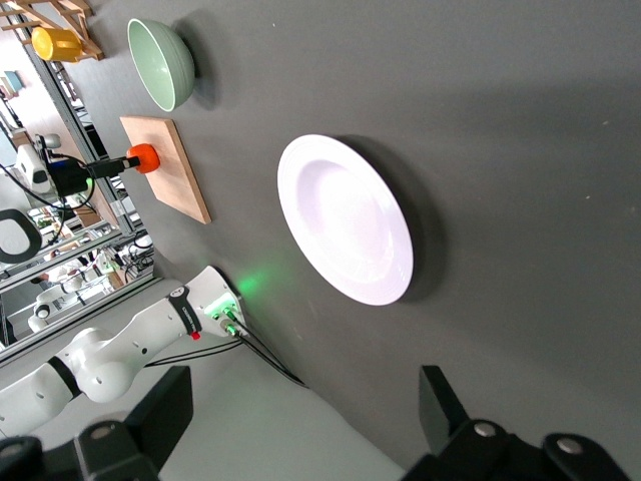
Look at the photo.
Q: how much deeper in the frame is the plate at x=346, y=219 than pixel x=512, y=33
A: 221 millimeters
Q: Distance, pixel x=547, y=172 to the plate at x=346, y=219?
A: 240 millimeters
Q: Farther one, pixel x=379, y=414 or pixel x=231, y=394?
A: pixel x=231, y=394
